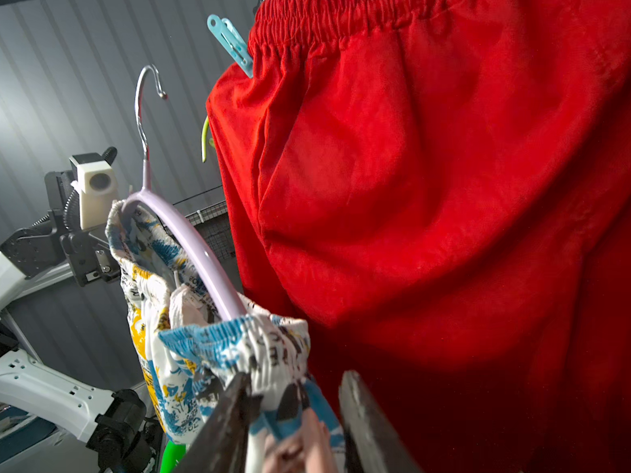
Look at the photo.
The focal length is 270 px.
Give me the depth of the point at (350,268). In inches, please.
9.9 inches
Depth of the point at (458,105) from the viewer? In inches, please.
8.0 inches
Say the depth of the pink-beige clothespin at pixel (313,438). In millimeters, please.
78 millimeters
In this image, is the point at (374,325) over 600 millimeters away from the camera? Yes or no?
No
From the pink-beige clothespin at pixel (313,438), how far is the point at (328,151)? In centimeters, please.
19.4 centimeters
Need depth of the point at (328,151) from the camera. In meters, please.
0.229 meters
